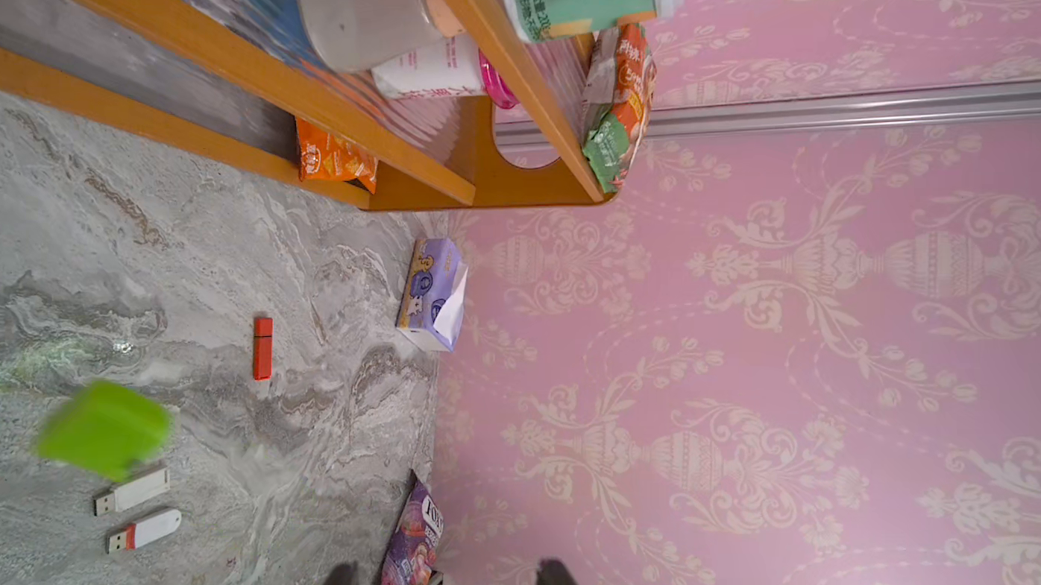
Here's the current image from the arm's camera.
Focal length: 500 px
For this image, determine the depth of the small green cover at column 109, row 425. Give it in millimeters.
About 354 millimeters.
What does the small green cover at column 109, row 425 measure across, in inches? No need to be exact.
About 3 inches.
